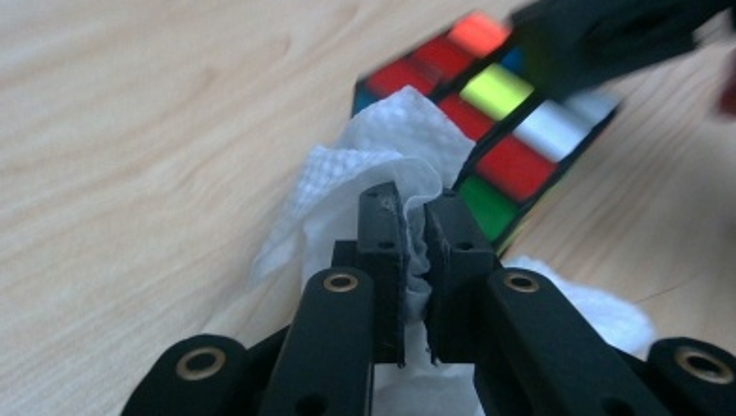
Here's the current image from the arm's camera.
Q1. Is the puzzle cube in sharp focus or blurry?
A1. Somewhat blurry

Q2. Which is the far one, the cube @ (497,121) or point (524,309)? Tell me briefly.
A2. Ranking the cube @ (497,121) and point (524,309) by depth, the farther comes out as the cube @ (497,121).

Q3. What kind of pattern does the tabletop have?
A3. Light wood grain

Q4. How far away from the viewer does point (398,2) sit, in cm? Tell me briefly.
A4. Point (398,2) sits 23.4 cm from the camera.

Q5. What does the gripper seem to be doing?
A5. Holding a white tissue or wipe

